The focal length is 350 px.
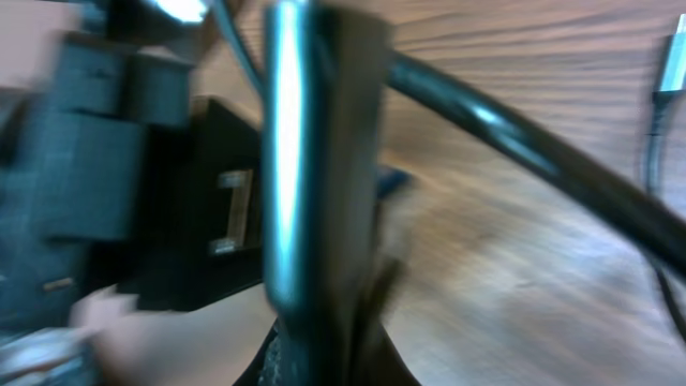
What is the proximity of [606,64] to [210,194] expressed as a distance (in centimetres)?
22.7

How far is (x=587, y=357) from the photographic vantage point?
172mm

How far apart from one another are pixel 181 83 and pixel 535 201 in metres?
0.197

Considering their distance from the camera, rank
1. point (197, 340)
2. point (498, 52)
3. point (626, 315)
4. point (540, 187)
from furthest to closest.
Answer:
point (197, 340) > point (498, 52) > point (540, 187) > point (626, 315)

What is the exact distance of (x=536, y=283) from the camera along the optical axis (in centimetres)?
19.2

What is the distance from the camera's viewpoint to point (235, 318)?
331mm

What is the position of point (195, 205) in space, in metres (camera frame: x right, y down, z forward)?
(-0.041, 0.004, 0.099)

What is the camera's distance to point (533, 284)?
0.634 ft

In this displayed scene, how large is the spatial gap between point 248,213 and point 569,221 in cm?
17.5

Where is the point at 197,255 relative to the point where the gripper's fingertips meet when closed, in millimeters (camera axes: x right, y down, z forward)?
(-41, -16, 6)

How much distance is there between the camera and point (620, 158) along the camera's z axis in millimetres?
183

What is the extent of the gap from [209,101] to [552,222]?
7.43 inches

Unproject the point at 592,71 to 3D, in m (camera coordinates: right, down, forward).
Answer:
(0.148, -0.071, 0.202)

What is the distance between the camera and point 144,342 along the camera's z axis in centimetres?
41.6

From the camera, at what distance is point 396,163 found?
10.51 inches

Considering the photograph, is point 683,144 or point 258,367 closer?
point 258,367

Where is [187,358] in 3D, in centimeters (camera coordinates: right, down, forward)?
(-15.9, 17.4, 35.9)

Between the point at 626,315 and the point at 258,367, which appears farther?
the point at 626,315

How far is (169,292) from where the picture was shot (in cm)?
9.4

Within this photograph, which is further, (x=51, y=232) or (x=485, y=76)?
(x=485, y=76)

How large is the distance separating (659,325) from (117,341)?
0.550 m

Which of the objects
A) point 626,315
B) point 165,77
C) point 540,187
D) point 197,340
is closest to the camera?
point 165,77

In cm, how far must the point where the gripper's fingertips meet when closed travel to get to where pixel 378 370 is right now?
3.6

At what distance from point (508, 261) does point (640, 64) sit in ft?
0.424

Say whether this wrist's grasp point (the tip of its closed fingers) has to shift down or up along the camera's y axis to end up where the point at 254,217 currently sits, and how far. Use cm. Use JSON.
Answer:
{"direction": "up", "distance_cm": 2.6}

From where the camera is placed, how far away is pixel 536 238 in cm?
19.8

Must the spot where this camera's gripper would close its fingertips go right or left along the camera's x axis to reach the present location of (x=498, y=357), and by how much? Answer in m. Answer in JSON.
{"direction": "right", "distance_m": 0.090}
